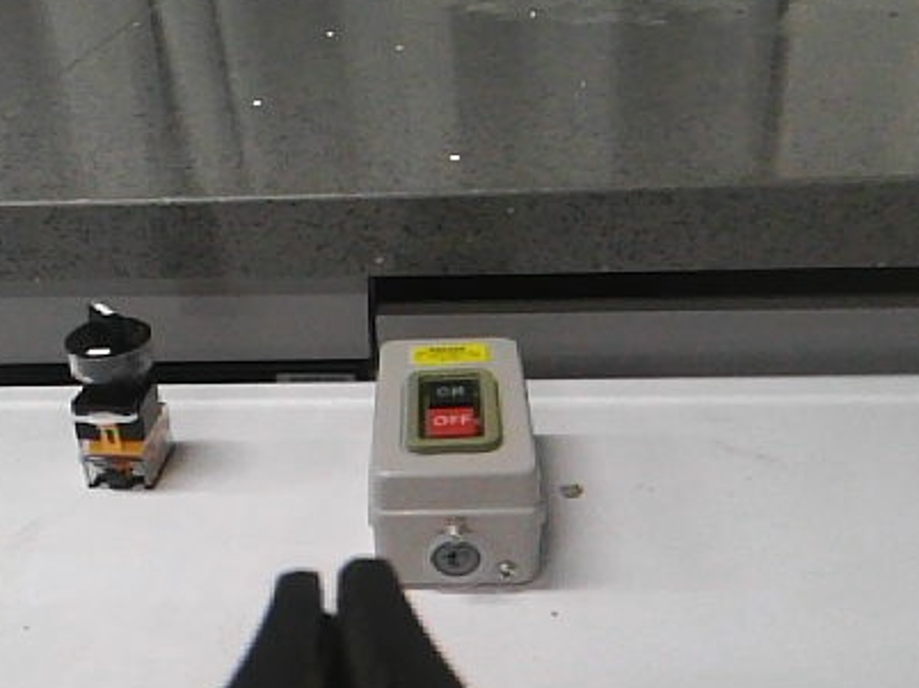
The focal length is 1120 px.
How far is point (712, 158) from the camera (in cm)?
50.3
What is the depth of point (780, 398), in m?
0.501
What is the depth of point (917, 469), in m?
0.446
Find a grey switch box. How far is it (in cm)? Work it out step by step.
Pixel: (456, 497)
Edges: (371, 462), (536, 462)
Size in the image = 536 - 371 = 165 px
Physical size ≈ 5.5 cm
Distance = focal length × physical size / size in the image = 1120 × 5.5 / 165 = 37.3 cm
